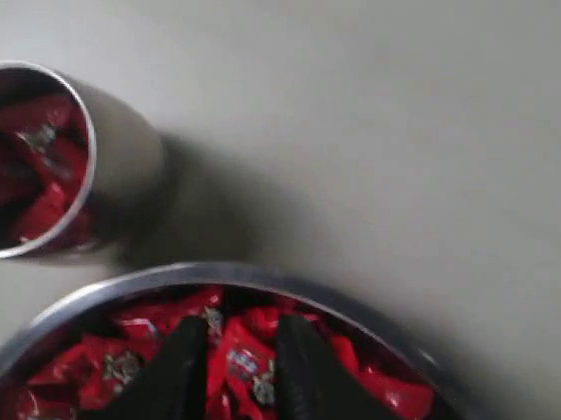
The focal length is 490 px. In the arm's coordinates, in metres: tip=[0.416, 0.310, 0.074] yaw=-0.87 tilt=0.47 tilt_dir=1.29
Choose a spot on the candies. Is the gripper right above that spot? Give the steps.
Candies: at (397, 395)
Where the gripper would land: (288, 308)
Offset right in the image ≈ 0.038 m
Offset up in the image ≈ -0.027 m
Image right, in the arm's axes = (cos(yaw), sin(yaw)) = (cos(-0.87), sin(-0.87)) = (0.645, -0.764)
Image up, in the arm's axes = (-sin(yaw), cos(yaw)) = (0.764, 0.645)
Move = offset right × image right + offset up × image up = 0.038 × (0.645, -0.764) + (-0.027) × (0.764, 0.645) = (0.004, -0.046) m
Target = tip + move = (0.416, 0.310) + (0.004, -0.046) = (0.420, 0.264) m
Distance to move = √(0.004² + (-0.046)²) = 0.046 m
Lined up (within 0.02 m)? 0.046 ≥ 0.02, so no
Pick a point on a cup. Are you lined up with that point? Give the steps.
Cup: at (125, 161)
Where the gripper would land: (288, 308)
Offset right in the image ≈ -0.051 m
Offset up in the image ≈ 0.052 m
Image right, in the arm's axes = (cos(yaw), sin(yaw)) = (cos(-0.87), sin(-0.87)) = (0.645, -0.764)
Image up, in the arm's axes = (-sin(yaw), cos(yaw)) = (0.764, 0.645)
Move = offset right × image right + offset up × image up = -0.051 × (0.645, -0.764) + 0.052 × (0.764, 0.645) = (0.007, 0.073) m
Target = tip + move = (0.416, 0.310) + (0.007, 0.073) = (0.423, 0.383) m
Distance to move = √(0.007² + 0.073²) = 0.073 m
Lined up (within 0.02 m)? 0.073 ≥ 0.02, so no
